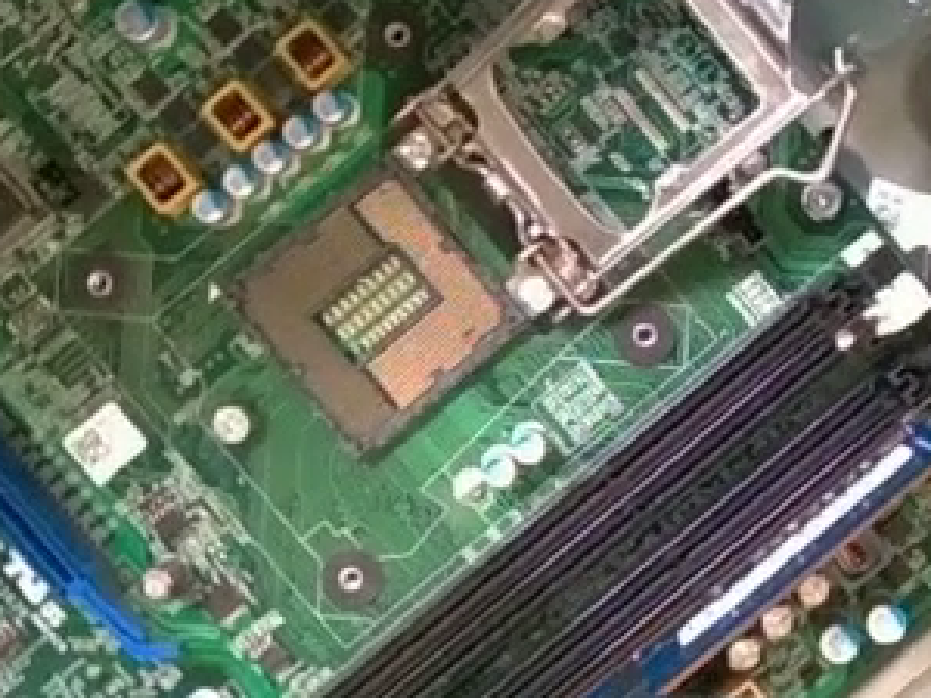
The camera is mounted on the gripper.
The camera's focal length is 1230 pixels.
Q: With col = 1 - int(2 * x / width), which index would the green motherboard seen at (97,150) get, column 0 or column 1?
A: Column 1
Q: Relative to the green motherboard seen at (97,150), is the camera's pointing error a leftward one?
A: No
